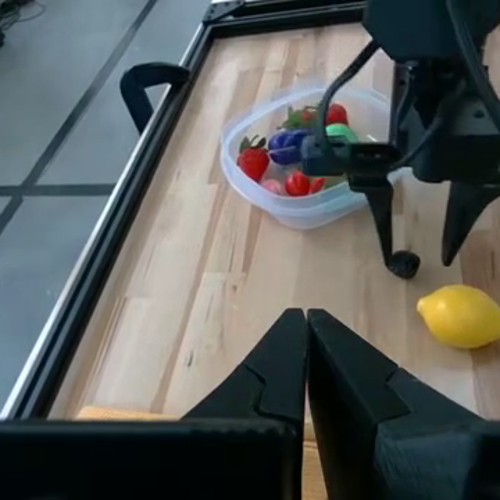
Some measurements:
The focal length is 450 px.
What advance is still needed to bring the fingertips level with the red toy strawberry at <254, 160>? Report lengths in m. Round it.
About 0.38 m.

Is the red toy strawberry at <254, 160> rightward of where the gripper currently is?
No.

